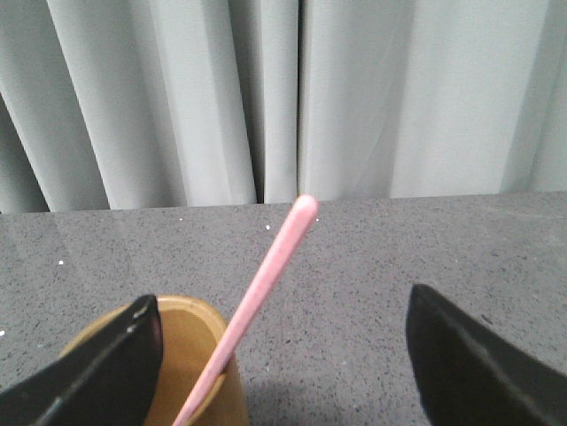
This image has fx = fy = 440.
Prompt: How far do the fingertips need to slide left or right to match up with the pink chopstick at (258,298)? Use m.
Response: Roughly 0.012 m to the left for the pink chopstick at (258,298).

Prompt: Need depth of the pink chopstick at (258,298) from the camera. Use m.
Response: I'd estimate 0.160 m.

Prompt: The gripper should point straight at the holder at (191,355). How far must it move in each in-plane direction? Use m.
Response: Jog 0.052 m to the left and 0.090 m down.

